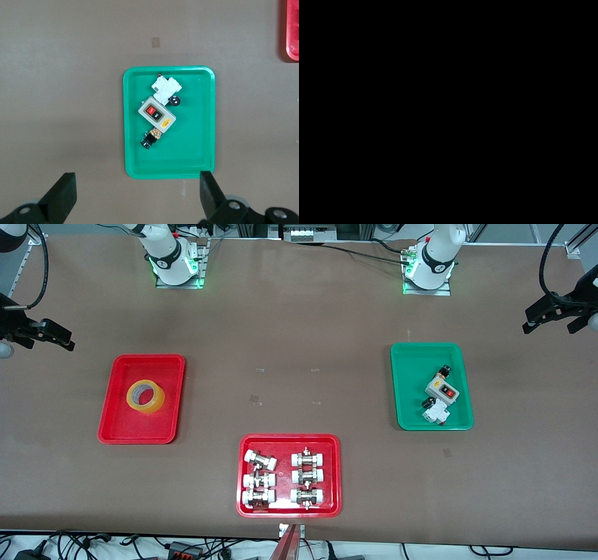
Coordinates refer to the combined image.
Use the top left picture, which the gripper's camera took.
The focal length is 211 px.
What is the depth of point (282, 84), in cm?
62.7
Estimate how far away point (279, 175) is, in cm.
64.6
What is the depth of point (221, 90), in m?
0.628
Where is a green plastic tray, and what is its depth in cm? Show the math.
Pixel: (134, 127)
Opposite edges: (168, 65), (170, 178)
Apparent size = sqrt((170 - 168)^2 + (178 - 65)^2) = 113 px
True size ≈ 33.3 cm
Depth = focal length * true size / apparent size = 211 * 33.3 / 113 = 62.2 cm
